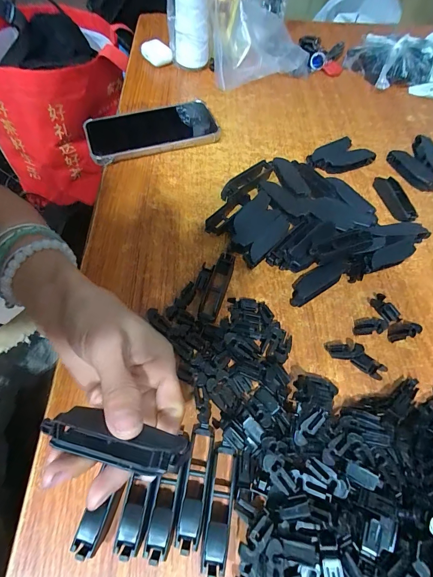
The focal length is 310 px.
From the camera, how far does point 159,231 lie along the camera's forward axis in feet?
1.09

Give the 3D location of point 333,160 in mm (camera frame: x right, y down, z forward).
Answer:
(146, -159, 385)

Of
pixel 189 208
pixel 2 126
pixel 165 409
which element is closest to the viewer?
pixel 165 409

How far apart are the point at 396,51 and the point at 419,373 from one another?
1.685ft

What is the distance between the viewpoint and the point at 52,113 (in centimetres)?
55.4

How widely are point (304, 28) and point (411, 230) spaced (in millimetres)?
549

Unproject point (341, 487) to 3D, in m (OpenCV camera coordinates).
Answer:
(0.081, 0.129, 0.201)

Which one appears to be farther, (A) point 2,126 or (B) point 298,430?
(A) point 2,126

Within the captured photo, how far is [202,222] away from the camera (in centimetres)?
34.2

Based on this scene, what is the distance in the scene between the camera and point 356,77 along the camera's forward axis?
1.667 ft

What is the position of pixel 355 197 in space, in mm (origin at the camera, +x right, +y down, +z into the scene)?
(158, -103, 352)

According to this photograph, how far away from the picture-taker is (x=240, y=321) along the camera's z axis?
0.28 m

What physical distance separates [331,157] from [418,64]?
10.84 inches

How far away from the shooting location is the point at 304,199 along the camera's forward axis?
1.145 feet

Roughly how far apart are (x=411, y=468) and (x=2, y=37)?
0.94 m

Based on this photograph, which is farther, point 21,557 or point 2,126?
point 2,126

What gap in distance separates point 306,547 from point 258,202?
299 mm

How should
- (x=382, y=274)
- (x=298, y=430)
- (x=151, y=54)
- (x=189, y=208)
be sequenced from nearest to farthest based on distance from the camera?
(x=298, y=430), (x=382, y=274), (x=189, y=208), (x=151, y=54)

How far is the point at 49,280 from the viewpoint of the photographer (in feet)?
0.72

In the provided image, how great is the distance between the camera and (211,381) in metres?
0.25

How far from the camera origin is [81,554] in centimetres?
19.0

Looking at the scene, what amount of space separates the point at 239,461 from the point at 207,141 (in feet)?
1.20
